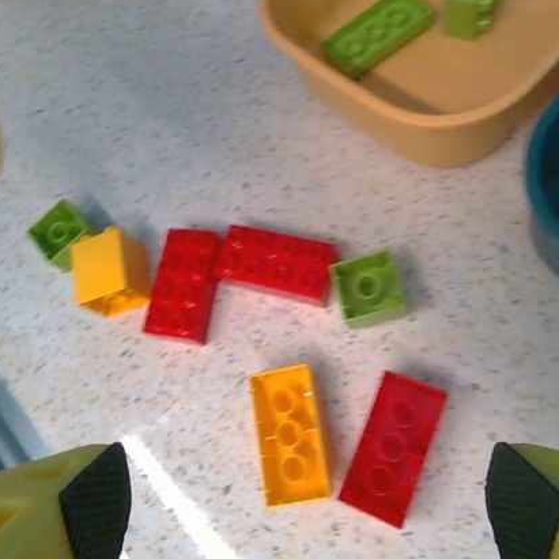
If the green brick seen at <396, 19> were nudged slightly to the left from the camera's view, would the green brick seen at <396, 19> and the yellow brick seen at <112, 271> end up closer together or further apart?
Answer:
Closer together.
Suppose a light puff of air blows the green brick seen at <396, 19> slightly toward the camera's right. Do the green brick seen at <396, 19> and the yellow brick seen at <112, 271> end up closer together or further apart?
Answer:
Further apart.
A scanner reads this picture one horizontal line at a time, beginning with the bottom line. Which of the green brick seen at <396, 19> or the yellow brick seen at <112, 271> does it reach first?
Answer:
The yellow brick.
